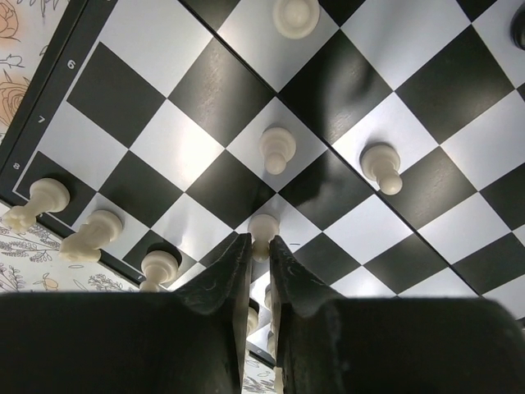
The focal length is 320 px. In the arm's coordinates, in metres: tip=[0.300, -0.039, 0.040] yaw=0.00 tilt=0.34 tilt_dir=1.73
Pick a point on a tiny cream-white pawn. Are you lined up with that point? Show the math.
Tiny cream-white pawn: at (159, 266)
Where the gripper would land: (259, 241)
Offset right in the image ~ -0.053 m
Offset up in the image ~ -0.024 m
Image right, in the arm's axes = (cos(yaw), sin(yaw)) = (cos(0.00), sin(0.00)) = (1.000, 0.000)
Image up, in the arm's axes = (-sin(yaw), cos(yaw)) = (0.000, 1.000)
Move = offset right * image right + offset up * image up = -0.053 * (1.000, 0.000) + (-0.024) * (0.000, 1.000) = (-0.053, -0.024) m
Target = tip + move = (0.300, -0.039) + (-0.053, -0.024) = (0.247, -0.063) m
Distance to move = sqrt((-0.053)**2 + (-0.024)**2) = 0.058 m
Lined up (within 0.02 m)? 0.058 >= 0.02, so no
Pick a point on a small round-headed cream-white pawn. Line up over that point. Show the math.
Small round-headed cream-white pawn: at (380, 160)
Where the gripper would land: (259, 241)
Offset right in the image ~ 0.049 m
Offset up in the image ~ 0.041 m
Image right, in the arm's axes = (cos(yaw), sin(yaw)) = (cos(0.00), sin(0.00)) = (1.000, 0.000)
Image up, in the arm's axes = (-sin(yaw), cos(yaw)) = (0.000, 1.000)
Move = offset right * image right + offset up * image up = 0.049 * (1.000, 0.000) + 0.041 * (0.000, 1.000) = (0.049, 0.041) m
Target = tip + move = (0.300, -0.039) + (0.049, 0.041) = (0.349, 0.002) m
Distance to move = sqrt(0.049**2 + 0.041**2) = 0.064 m
Already lined up (within 0.02 m)? 0.064 >= 0.02, so no
